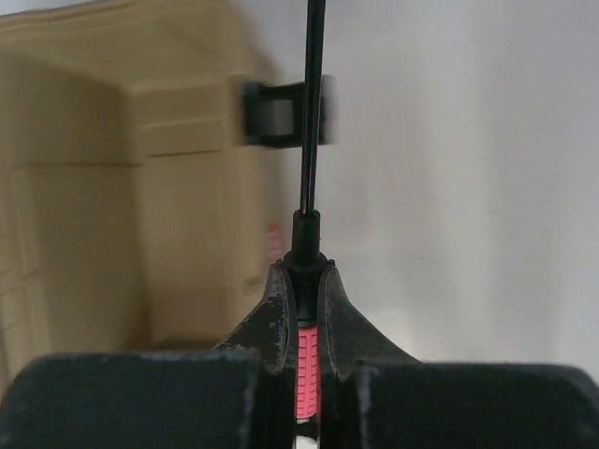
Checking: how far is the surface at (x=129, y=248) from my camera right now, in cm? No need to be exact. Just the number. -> 49
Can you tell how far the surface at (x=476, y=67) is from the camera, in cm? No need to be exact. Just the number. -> 39
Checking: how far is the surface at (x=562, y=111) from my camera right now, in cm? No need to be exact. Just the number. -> 38
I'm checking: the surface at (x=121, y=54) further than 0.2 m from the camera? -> yep
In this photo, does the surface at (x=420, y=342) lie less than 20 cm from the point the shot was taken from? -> nope
